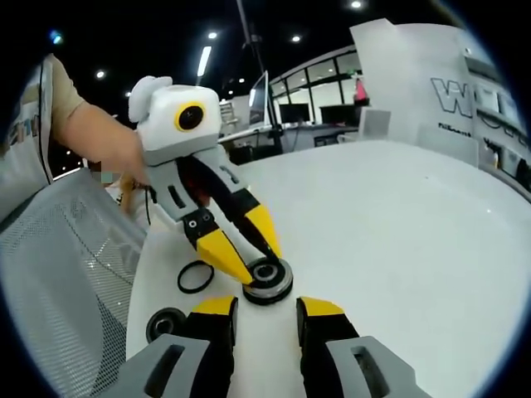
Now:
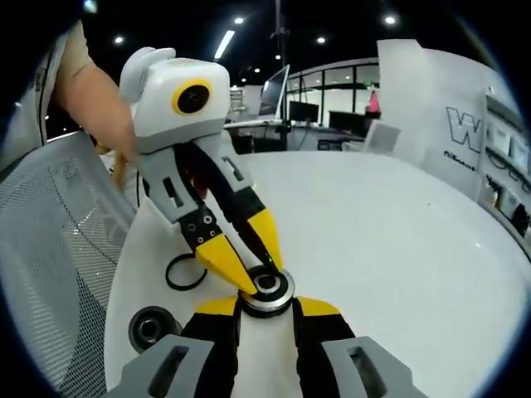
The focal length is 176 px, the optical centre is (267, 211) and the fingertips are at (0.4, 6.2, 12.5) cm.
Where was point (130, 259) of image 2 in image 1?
[145, 272]
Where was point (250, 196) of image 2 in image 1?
[246, 195]
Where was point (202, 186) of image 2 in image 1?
[205, 195]
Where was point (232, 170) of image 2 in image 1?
[229, 176]
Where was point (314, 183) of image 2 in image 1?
[308, 179]
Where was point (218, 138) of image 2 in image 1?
[215, 151]
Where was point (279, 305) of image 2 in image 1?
[278, 290]
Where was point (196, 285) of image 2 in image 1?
[205, 287]
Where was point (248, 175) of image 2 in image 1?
[243, 179]
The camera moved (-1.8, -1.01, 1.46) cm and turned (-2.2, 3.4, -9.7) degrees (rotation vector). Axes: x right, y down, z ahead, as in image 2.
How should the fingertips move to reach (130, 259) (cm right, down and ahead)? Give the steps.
Match in image 1: (145, 272)
Lens distortion: too large to triangulate
Estimated depth ≈ 15.0 cm
Right of the camera ≈ -15.6 cm
Down from the camera ≈ 5.5 cm
Offset = (right, down, depth) - fingertips = (-15.6, 5.5, 15.0) - (0.4, 6.2, 12.5) = (-16.0, -0.7, 2.5) cm
Between the fingers? no
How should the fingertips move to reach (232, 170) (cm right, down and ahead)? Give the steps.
Match in image 1: (229, 176)
Lens distortion: small
Without the rotation = (229, 176) rotated by (2.2, -3.4, 9.7) degrees = (225, 161)
Parallax in y = 161 - 170 = -9 px, too small to triangulate
Estimated depth ≈ 13.8 cm
Right of the camera = (x - centre x) · depth / focal length = (232 - 267) · 13.8 / 176 = -2.7 cm
Down from the camera = (y - centre y) · depth / focal length = (170 - 211) · 13.8 / 176 = -3.2 cm
Offset = (right, down, depth) - fingertips = (-2.7, -3.2, 13.8) - (0.4, 6.2, 12.5) = (-3.1, -9.4, 1.3) cm
Between the fingers? no
